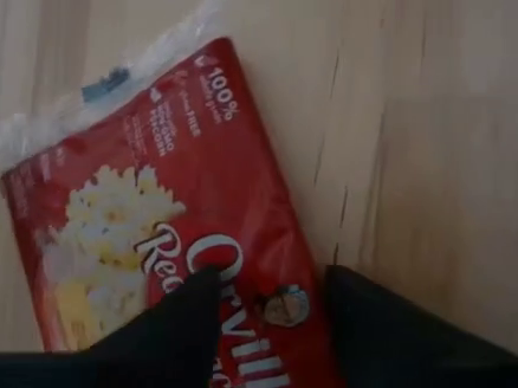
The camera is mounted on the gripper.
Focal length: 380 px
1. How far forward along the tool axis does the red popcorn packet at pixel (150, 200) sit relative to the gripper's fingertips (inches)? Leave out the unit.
0.4
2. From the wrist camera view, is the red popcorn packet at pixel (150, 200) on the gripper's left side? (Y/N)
Y
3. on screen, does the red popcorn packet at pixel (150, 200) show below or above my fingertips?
above
